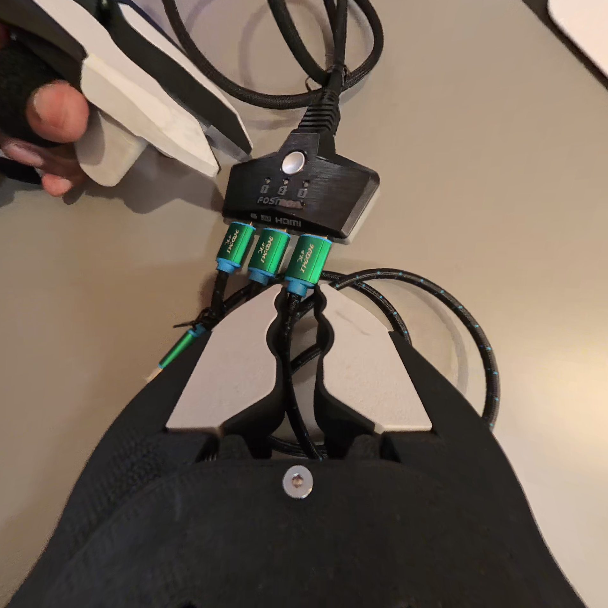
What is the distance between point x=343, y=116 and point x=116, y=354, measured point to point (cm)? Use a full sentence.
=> Measured point to point, point x=343, y=116 and point x=116, y=354 are 23.8 centimeters apart.
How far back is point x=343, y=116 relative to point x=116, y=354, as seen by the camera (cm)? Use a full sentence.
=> The depth offset of point x=343, y=116 relative to point x=116, y=354 is 3.2 centimeters.
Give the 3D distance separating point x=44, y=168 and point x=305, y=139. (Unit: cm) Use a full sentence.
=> Going straight from point x=44, y=168 to point x=305, y=139 covers 15.9 centimeters.
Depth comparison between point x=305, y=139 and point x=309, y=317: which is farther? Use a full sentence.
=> Of the pair point x=305, y=139 and point x=309, y=317, the one farther out is point x=309, y=317.
